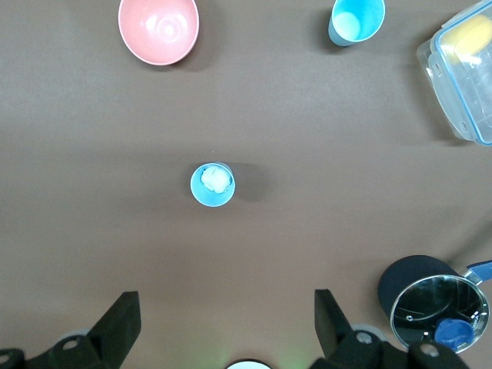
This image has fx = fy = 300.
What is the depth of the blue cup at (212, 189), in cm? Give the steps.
Actual span: about 8.3 cm
Edges: (212, 162), (212, 206)
Apparent span = 206 - 162 = 44 px
Depth = focal length * actual span / apparent span = 300 * 8.3 / 44 = 56.6 cm
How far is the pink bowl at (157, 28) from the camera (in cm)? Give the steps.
Actual span: about 12.9 cm
Edges: (121, 32), (197, 32)
Apparent span = 197 - 121 = 76 px
Depth = focal length * actual span / apparent span = 300 * 12.9 / 76 = 50.9 cm
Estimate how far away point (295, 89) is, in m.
0.537
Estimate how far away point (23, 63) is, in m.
0.560
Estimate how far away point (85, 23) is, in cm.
53.5
